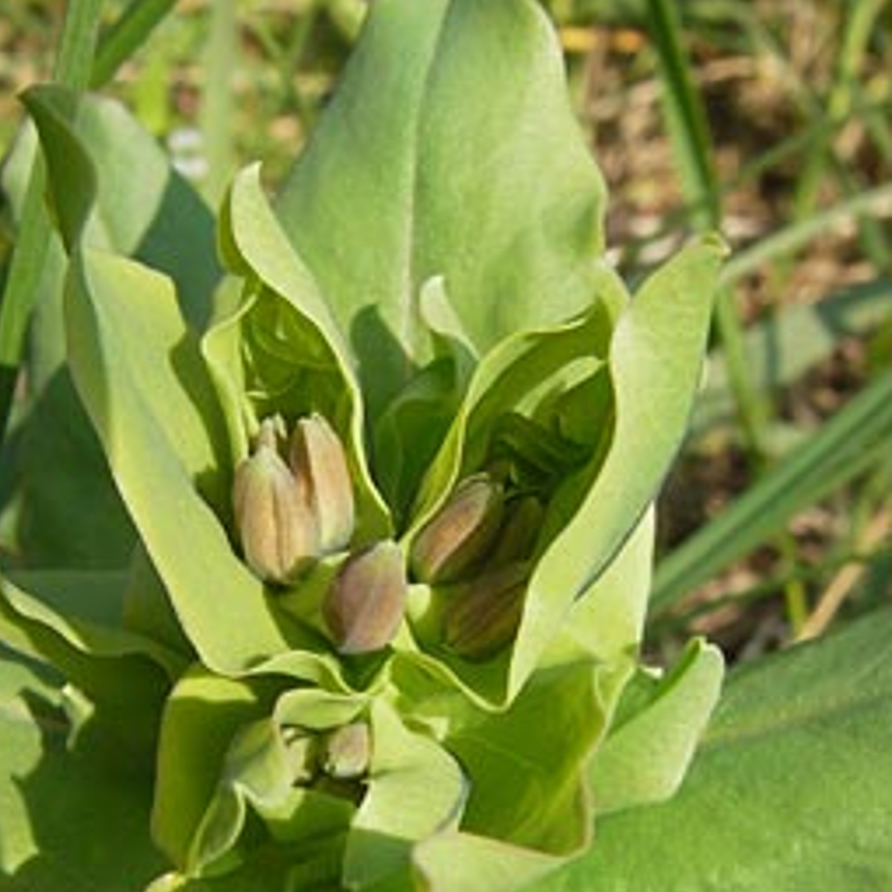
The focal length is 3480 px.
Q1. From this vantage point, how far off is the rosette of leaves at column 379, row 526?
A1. 29.3 cm

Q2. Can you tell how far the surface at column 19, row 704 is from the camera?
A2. 31.5 cm

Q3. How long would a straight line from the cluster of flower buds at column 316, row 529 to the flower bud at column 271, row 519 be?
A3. 0.4 cm

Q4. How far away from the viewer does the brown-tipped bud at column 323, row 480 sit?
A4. 28.5 cm

